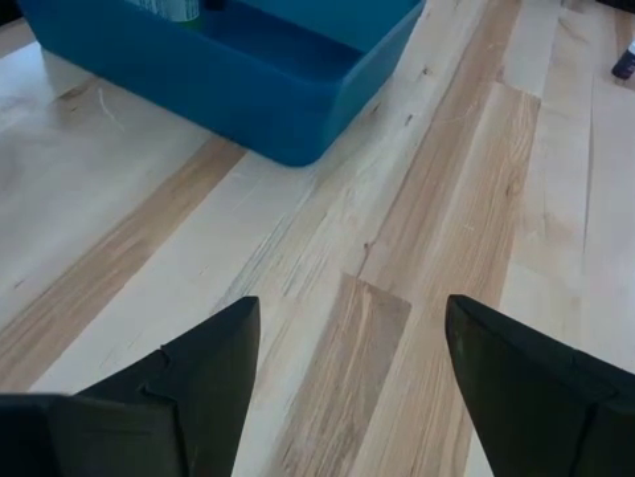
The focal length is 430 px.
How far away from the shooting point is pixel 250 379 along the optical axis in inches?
3.78

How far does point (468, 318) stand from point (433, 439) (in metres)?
0.118

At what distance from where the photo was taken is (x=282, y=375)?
191 millimetres

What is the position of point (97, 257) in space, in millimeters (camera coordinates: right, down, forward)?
(-111, 10, 215)

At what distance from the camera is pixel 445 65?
0.389 meters

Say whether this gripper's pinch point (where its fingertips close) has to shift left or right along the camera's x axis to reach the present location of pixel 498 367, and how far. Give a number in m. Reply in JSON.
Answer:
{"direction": "right", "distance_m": 0.024}

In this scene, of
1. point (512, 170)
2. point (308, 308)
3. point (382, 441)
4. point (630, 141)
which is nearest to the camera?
point (382, 441)

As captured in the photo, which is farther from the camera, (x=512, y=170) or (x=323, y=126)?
(x=512, y=170)

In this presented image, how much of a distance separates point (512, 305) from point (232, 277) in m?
0.153

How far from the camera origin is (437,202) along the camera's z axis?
276mm

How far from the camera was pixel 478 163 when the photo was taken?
30.7 centimetres

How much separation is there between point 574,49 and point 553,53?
0.035 m

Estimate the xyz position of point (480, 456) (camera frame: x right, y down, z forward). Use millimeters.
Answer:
(70, 94, 182)

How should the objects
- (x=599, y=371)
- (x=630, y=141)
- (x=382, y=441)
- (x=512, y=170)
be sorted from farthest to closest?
1. (x=630, y=141)
2. (x=512, y=170)
3. (x=382, y=441)
4. (x=599, y=371)

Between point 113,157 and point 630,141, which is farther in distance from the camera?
point 630,141

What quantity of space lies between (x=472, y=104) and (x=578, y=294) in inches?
7.17

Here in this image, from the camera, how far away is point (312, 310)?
0.703 ft

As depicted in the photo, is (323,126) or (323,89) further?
(323,126)

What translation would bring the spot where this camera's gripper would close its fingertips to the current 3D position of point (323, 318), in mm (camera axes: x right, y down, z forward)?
(-7, 19, 103)

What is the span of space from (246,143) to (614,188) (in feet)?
0.880

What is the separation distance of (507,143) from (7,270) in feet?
1.086

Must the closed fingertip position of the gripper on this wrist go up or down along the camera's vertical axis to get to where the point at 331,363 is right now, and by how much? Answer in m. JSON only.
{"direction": "down", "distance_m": 0.038}

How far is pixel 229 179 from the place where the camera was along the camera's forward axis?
0.858ft

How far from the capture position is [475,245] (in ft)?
0.847

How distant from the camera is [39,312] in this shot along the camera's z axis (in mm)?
193

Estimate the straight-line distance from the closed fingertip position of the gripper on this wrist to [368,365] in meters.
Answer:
0.100

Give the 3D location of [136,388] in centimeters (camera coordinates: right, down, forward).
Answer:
(-2.6, 2.2, 6.1)
